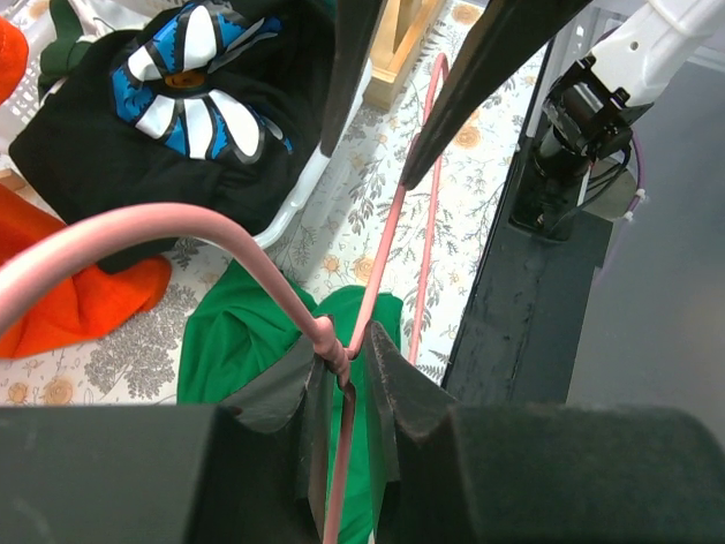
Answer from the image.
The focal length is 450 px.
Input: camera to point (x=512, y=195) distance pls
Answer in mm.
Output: It's 543 millimetres away.
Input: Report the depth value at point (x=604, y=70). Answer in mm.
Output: Depth: 412 millimetres.
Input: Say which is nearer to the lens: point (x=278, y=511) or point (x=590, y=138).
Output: That would be point (x=278, y=511).
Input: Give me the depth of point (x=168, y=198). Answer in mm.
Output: The camera is 378 millimetres from point (x=168, y=198).
